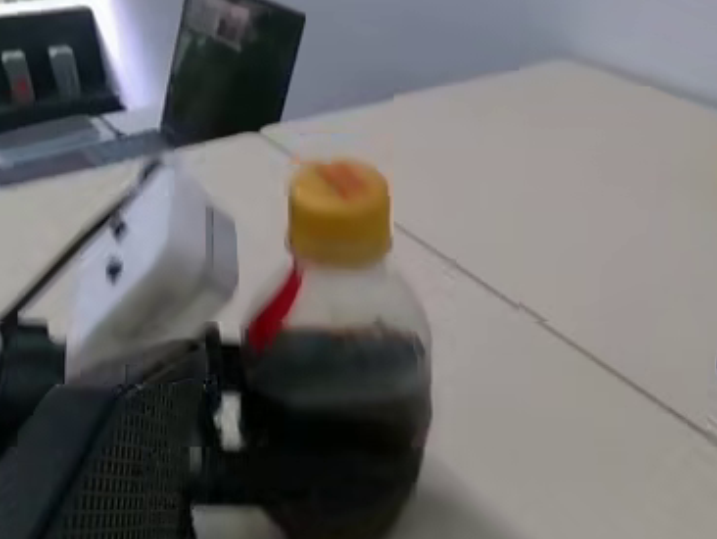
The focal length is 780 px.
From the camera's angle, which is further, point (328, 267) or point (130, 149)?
point (130, 149)

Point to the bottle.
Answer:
[335,396]

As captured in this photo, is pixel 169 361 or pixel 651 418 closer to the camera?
pixel 169 361

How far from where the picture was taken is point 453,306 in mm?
443

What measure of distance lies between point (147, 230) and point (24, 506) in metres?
0.146

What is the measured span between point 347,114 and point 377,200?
53.7 centimetres

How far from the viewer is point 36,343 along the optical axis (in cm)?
24.2

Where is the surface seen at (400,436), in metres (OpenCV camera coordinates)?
(0.015, 0.058, 0.267)

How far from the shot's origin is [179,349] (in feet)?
0.327

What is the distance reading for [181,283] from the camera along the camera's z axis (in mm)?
195

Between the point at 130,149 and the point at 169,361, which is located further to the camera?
the point at 130,149

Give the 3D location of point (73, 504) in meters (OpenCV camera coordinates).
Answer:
(-0.024, 0.020, 0.064)

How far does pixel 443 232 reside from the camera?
523 millimetres

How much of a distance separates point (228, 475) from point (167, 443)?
0.164 meters

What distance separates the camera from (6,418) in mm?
229

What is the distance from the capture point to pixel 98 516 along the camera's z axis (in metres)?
0.069

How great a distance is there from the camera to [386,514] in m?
0.290

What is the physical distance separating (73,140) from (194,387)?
3.036 feet
